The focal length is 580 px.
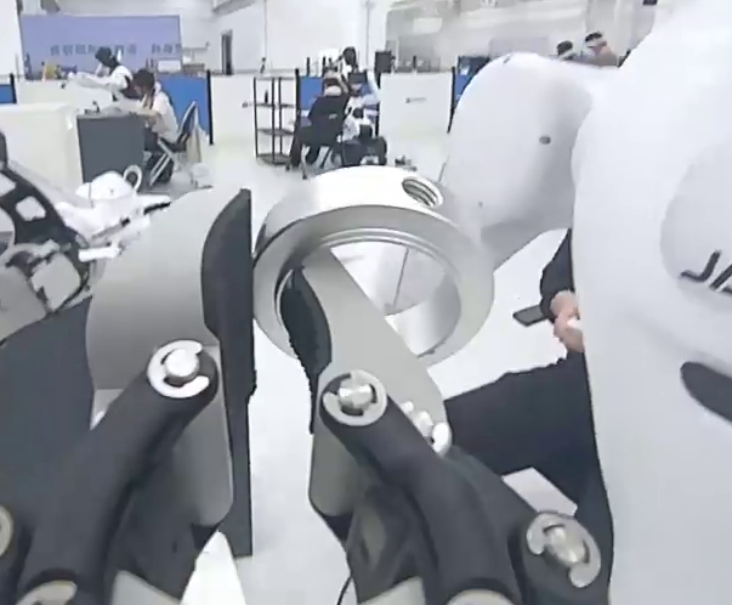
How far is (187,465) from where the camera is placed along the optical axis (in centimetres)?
8.6

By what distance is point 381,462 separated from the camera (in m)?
0.082

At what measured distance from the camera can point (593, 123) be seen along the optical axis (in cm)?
32.7

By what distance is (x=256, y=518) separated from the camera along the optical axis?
170.4 cm

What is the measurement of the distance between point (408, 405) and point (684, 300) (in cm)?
17.4

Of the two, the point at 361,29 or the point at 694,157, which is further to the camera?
the point at 361,29

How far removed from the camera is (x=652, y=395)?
268 millimetres

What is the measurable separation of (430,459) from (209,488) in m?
0.036

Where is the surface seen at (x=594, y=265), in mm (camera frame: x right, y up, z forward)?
(106, 18, 290)

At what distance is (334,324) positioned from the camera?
0.106 metres

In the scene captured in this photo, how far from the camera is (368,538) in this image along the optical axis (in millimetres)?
90

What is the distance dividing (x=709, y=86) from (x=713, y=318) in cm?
9.0

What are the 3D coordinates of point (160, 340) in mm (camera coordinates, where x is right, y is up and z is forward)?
(-33, -7, 93)

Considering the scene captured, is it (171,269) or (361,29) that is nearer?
(171,269)

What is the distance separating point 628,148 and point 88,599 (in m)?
0.273

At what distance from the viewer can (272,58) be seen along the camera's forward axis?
23.931 feet

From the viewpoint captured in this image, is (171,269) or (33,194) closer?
(171,269)

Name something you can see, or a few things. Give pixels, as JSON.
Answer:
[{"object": "metal ring", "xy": [347, 204]}]
